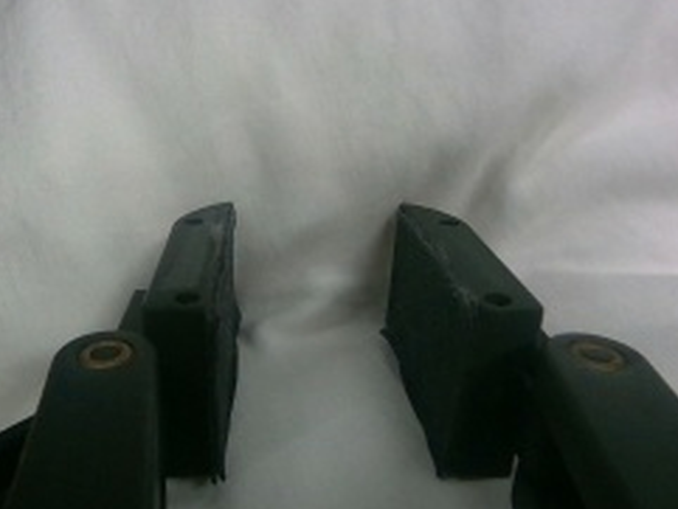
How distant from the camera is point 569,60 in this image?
0.101 metres

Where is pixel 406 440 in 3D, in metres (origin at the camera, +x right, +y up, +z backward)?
(0.009, -0.027, -0.091)

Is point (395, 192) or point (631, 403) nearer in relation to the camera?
point (631, 403)

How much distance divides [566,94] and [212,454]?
78mm

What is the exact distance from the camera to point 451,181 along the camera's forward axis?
104 millimetres

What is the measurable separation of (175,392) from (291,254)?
0.037 m

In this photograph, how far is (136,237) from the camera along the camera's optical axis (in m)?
0.097

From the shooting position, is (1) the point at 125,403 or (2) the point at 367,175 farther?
(2) the point at 367,175

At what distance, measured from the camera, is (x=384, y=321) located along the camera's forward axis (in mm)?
108

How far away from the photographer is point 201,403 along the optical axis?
76mm

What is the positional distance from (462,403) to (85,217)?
62 millimetres

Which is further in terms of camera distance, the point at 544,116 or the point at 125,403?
the point at 544,116

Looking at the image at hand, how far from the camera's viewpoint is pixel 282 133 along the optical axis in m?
0.099

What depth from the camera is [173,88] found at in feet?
0.314

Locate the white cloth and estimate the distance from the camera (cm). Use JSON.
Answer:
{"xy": [451, 71], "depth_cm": 9.9}

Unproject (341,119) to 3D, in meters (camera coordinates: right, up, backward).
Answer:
(0.000, 0.022, -0.099)

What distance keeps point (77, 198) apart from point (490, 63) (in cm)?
6.9

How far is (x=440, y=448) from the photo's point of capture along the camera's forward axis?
0.276 ft
